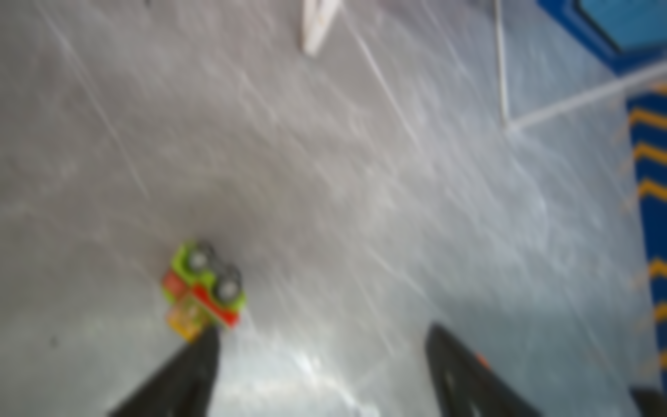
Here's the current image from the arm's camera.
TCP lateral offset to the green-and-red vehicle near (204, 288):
left 6 cm
